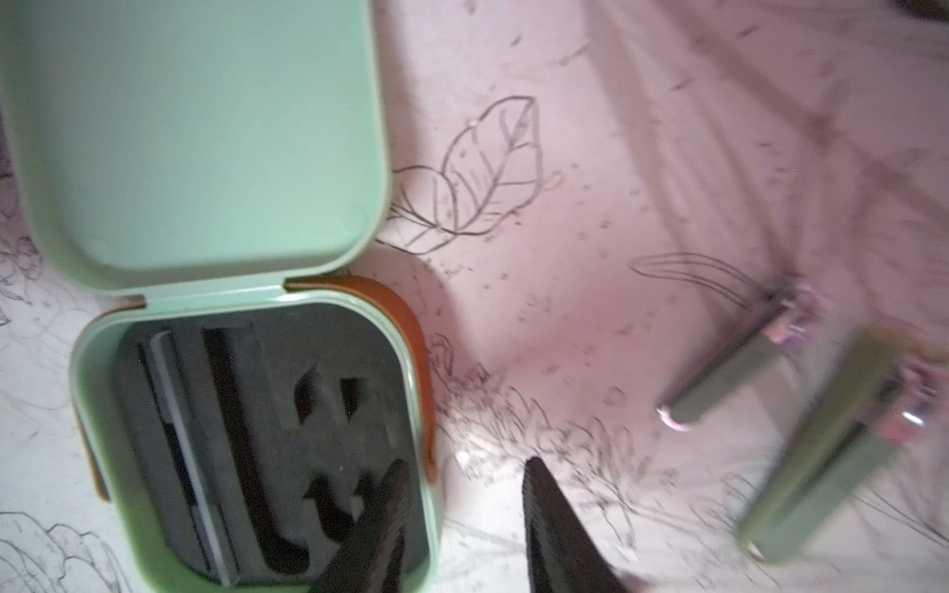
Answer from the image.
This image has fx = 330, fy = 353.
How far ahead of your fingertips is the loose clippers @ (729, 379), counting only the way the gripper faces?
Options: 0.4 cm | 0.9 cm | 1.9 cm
1.9 cm
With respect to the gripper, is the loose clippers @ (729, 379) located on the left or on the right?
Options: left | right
right
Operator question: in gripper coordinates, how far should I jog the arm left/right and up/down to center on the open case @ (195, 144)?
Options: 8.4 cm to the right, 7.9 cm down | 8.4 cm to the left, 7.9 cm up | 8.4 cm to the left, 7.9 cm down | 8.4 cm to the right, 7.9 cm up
8.4 cm to the left, 7.9 cm up
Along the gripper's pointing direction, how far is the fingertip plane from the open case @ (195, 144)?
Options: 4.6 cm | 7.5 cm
4.6 cm
